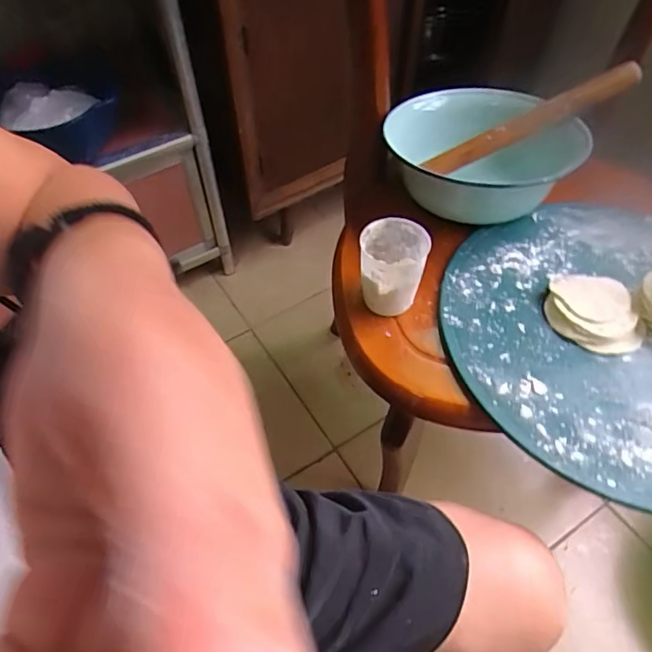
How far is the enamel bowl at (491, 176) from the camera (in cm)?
58.4
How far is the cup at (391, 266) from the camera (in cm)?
48.3
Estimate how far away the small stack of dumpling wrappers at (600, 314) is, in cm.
47.4
